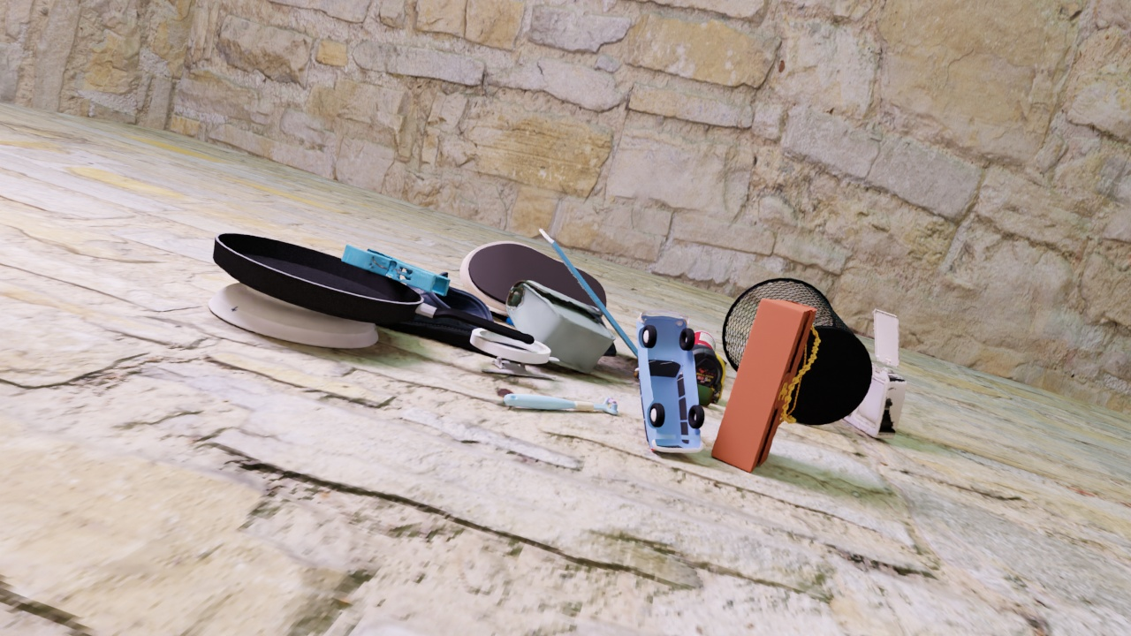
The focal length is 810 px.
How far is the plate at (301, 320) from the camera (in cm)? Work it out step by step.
Edges: (211, 297), (371, 346)
Real size ≈ 18.5 cm
Size in the image = √((371 - 211)² + (346 - 297)²) = 167 px
Distance = focal length × real size / size in the image = 810 × 18.5 / 167 = 89.7 cm
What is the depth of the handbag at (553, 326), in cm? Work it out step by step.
Edges: (506, 300), (613, 346)
Real size ≈ 15.0 cm
Size in the image = √((613 - 506)² + (346 - 300)²) = 116 px
Distance = focal length × real size / size in the image = 810 × 15.0 / 116 = 104.7 cm
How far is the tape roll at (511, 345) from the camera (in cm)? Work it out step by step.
Edges: (469, 339), (553, 359)
Real size ≈ 9.9 cm
Size in the image = √((553 - 469)² + (359 - 339)²) = 86 px
Distance = focal length × real size / size in the image = 810 × 9.9 / 86 = 93.2 cm
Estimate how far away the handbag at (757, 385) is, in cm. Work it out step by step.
Edges: (790, 301), (734, 466)
Real size ≈ 18.5 cm
Size in the image = √((790 - 734)² + (466 - 301)²) = 174 px
Distance = focal length × real size / size in the image = 810 × 18.5 / 174 = 86.1 cm
